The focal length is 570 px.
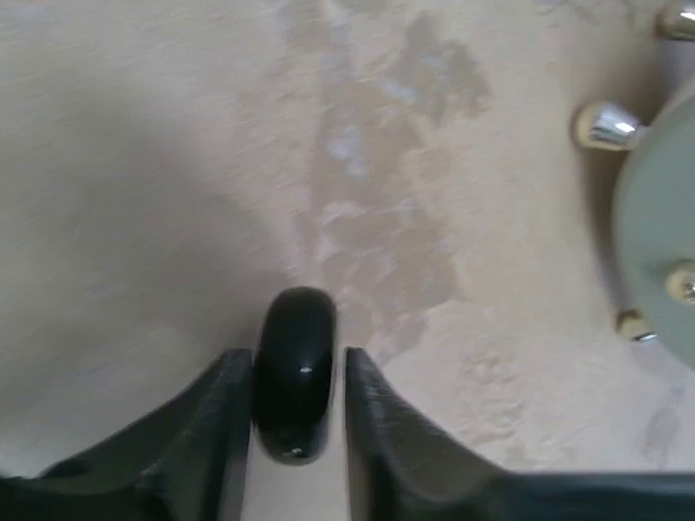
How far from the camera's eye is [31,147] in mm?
132

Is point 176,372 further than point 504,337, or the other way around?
point 504,337

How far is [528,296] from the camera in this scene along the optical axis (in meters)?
0.30

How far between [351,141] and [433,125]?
45 mm

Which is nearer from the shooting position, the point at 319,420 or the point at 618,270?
the point at 319,420

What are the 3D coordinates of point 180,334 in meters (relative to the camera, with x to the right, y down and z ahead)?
(-0.050, 0.022, 0.166)

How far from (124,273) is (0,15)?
6.8cm

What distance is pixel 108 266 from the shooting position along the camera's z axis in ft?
0.49

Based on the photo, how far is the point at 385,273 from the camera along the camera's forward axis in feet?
0.73

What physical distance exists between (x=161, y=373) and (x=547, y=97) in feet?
0.75

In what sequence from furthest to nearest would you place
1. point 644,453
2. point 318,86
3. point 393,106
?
point 644,453, point 393,106, point 318,86

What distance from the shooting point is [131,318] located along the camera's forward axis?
155 mm

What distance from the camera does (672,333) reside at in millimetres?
331

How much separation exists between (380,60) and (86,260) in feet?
0.41

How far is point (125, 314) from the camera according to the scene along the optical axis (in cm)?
15.3

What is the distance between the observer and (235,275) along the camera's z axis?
176 mm

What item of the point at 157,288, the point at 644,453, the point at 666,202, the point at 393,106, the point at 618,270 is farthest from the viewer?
the point at 644,453

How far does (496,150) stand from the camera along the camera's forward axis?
263mm

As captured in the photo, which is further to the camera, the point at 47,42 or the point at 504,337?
the point at 504,337

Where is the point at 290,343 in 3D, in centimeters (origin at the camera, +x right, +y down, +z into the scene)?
(-1.4, 2.0, 13.6)

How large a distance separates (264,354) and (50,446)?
6.4 centimetres

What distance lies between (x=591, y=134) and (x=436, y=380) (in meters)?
0.15

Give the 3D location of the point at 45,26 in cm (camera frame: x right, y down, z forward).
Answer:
(-7.2, -5.6, 13.1)
